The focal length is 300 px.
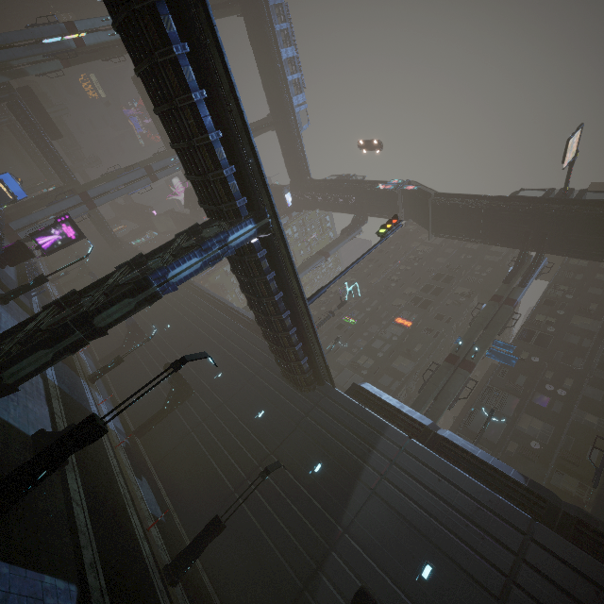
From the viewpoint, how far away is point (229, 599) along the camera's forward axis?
552 inches

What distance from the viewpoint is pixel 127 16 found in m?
9.88

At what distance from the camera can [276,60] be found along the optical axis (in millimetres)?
44438

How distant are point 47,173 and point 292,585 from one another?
92.9m

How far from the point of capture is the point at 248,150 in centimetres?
1270

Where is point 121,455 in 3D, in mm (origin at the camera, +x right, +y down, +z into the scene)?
(-9949, 8442, 16625)

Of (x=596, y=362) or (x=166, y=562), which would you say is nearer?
(x=166, y=562)

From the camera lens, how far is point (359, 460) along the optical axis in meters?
17.1

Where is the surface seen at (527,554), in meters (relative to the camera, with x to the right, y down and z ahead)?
(9.28, 10.41, 12.45)

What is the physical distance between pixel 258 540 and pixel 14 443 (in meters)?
11.9

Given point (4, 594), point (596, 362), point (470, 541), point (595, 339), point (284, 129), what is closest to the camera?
point (4, 594)

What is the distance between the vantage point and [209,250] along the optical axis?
42.6 feet

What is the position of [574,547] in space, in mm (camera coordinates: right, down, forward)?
(11037, 9966, 12242)

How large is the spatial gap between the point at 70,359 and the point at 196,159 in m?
18.4

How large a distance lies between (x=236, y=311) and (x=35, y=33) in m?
36.3

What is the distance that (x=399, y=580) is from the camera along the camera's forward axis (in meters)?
13.0

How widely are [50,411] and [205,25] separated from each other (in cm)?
1608

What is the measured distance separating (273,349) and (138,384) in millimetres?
15359

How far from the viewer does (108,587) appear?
816cm

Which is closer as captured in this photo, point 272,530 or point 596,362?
point 272,530

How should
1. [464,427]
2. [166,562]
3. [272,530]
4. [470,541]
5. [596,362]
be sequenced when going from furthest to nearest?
[596,362]
[464,427]
[272,530]
[470,541]
[166,562]

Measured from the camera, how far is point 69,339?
1068cm

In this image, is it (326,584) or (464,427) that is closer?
(326,584)
